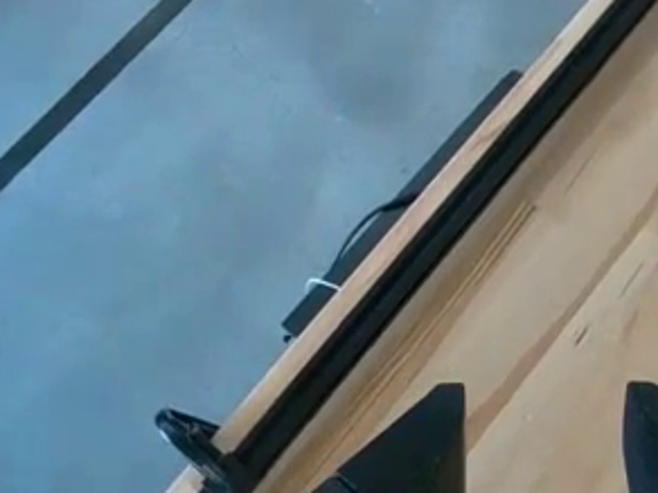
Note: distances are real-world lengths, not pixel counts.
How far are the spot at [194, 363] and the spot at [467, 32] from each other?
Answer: 0.94 m.
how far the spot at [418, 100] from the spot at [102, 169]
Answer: 0.74 m.
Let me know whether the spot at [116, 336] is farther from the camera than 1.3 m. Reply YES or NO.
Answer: YES.
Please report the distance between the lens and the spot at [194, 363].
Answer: 1.55 m.
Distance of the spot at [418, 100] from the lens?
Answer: 1.64 m.
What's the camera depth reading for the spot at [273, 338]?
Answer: 1.52 m.
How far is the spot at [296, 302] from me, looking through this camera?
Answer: 1.53 m.
